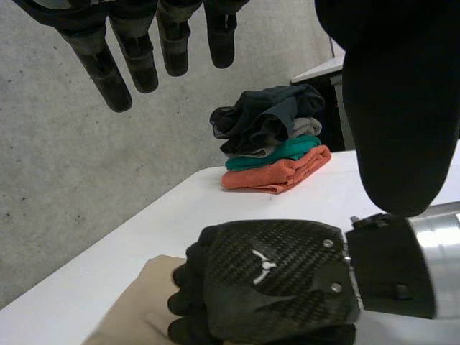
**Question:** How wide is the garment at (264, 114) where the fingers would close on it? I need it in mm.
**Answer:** Around 103 mm across.

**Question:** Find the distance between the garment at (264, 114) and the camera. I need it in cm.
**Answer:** The camera is 52.9 cm from the garment at (264, 114).

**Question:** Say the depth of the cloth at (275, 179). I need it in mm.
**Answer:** It's about 593 mm away.

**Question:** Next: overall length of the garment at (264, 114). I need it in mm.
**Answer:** 256 mm, roughly.

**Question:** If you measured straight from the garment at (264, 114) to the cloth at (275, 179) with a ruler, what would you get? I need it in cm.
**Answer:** Roughly 14.2 cm in a straight line.

